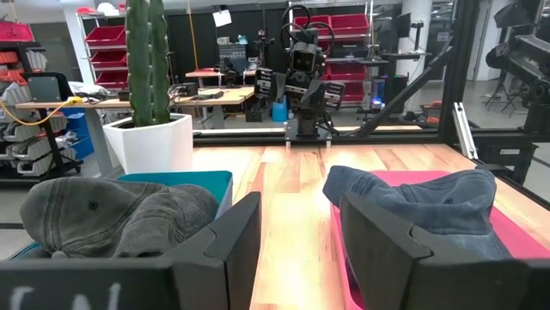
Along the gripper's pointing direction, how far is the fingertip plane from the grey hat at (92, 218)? 149mm
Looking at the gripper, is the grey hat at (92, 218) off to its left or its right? left
